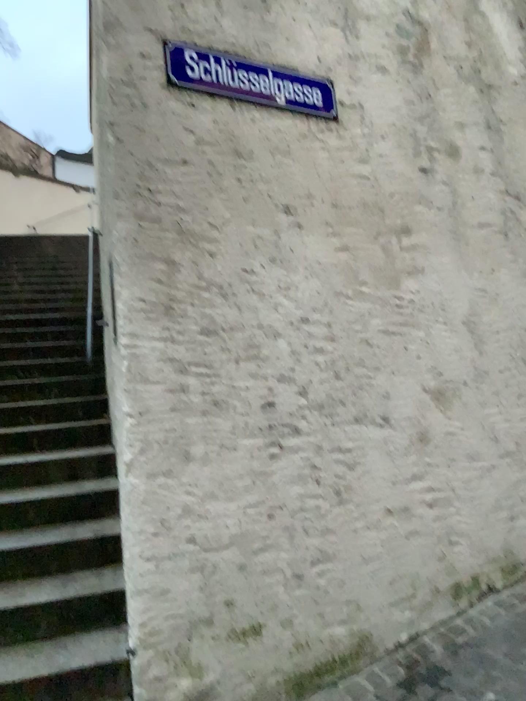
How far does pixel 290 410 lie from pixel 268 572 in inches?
25.5

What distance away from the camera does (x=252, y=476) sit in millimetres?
2328

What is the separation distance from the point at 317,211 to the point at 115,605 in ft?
6.74

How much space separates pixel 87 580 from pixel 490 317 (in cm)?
249

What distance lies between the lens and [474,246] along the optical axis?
10.8ft

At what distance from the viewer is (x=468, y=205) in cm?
333

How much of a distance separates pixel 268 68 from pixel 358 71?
592 millimetres

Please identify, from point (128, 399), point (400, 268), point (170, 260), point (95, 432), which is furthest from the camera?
point (95, 432)

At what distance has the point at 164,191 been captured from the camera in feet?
7.70

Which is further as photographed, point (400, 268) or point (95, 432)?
point (95, 432)

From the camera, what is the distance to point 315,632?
2338mm

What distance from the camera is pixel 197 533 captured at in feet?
7.13

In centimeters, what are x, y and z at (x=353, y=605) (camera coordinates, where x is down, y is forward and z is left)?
(111, 245, -39)

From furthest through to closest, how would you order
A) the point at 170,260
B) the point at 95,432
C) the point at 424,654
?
the point at 95,432 → the point at 424,654 → the point at 170,260

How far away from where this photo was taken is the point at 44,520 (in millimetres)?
3098

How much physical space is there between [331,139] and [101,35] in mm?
1148

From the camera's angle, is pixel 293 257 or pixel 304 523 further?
pixel 293 257

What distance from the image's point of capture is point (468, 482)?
9.65 ft

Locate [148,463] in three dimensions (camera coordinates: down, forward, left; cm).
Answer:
(44, 212, 41)

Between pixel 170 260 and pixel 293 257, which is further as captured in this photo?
pixel 293 257

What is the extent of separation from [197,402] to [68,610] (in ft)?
3.91

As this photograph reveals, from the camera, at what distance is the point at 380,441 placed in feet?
8.84

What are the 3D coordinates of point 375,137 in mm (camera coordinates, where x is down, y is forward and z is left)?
(-1079, 3053, -595)
